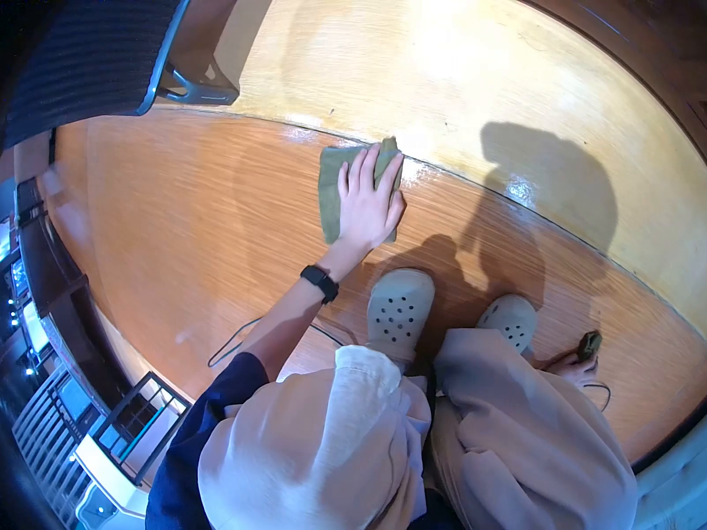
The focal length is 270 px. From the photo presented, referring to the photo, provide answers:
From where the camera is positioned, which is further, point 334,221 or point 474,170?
point 334,221

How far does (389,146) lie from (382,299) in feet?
0.765

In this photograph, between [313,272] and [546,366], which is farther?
[546,366]

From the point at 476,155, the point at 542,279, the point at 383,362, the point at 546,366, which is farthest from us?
the point at 546,366

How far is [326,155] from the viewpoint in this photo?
15.37 inches

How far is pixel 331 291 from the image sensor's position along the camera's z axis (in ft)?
1.262

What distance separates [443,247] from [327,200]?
196 millimetres

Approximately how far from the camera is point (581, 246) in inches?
12.96

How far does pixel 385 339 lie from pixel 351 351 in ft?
0.880

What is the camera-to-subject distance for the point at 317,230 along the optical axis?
45.7cm

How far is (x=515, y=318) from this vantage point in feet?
1.208

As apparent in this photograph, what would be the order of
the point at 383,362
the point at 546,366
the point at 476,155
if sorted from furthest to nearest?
1. the point at 546,366
2. the point at 476,155
3. the point at 383,362

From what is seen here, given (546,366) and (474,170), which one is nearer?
(474,170)

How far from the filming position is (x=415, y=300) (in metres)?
0.405

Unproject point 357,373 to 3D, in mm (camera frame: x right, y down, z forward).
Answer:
(2, 65, 153)

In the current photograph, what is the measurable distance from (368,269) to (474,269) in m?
0.177

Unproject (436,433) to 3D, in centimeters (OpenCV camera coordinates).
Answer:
(11.1, 24.0, 31.9)

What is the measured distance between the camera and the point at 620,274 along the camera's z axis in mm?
319

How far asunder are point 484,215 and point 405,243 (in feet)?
0.434

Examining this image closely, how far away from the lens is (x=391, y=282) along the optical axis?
1.385 feet

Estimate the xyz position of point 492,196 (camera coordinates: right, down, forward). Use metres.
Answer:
(0.199, -0.102, 0.352)

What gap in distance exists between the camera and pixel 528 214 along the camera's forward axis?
1.124ft

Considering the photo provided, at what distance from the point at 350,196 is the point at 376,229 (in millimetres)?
61
